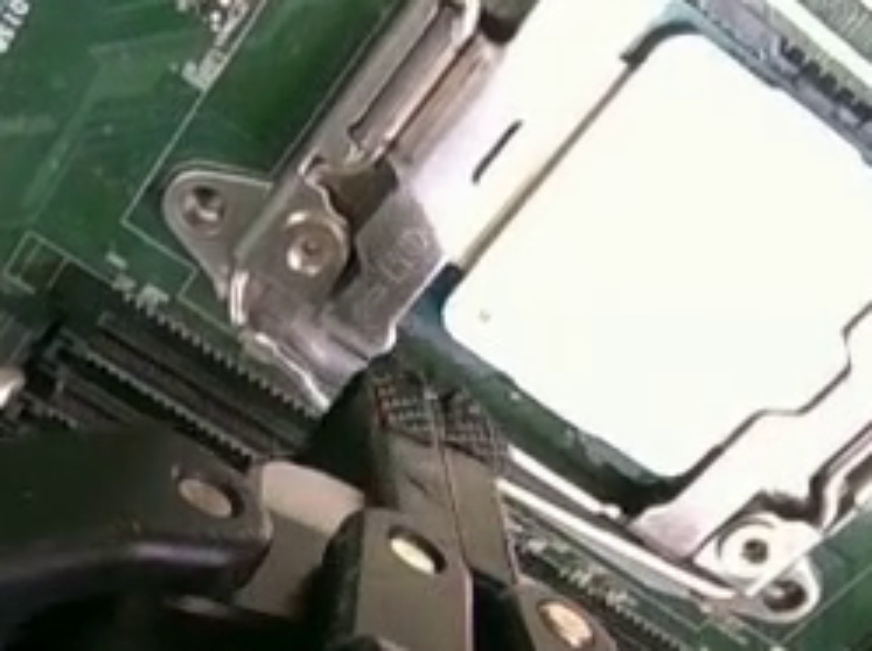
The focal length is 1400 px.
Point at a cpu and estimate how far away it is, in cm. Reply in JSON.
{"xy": [695, 225], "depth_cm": 15.3}
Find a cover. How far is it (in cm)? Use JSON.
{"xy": [386, 225], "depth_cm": 15.7}
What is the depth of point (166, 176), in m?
0.163
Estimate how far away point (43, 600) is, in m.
0.096
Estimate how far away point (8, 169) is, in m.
0.164
